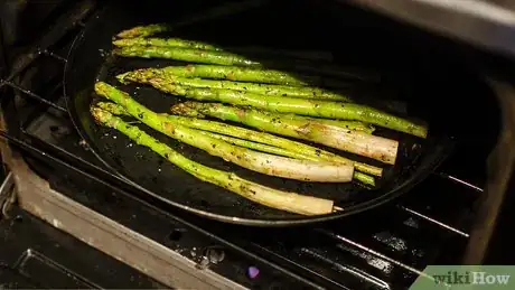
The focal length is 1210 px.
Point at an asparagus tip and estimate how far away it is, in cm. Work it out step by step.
Position in the image: (186, 110)
Opposite edges: (170, 108), (203, 115)
Size in the image = √((203 - 170)² + (115 - 108)²) = 34 px
Real size ≈ 2.2 cm
Distance from the camera = focal length · real size / size in the image = 1210 · 2.2 / 34 = 78.3 cm
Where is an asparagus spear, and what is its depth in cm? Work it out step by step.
Position in the image: (264, 140)
Opposite edges: (99, 102), (381, 171)
Size in the image = √((381 - 99)² + (171 - 102)²) = 290 px
Real size ≈ 18.8 cm
Distance from the camera = focal length · real size / size in the image = 1210 · 18.8 / 290 = 78.4 cm
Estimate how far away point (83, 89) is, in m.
0.818
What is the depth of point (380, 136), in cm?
79.5
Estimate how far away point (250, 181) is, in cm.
77.1
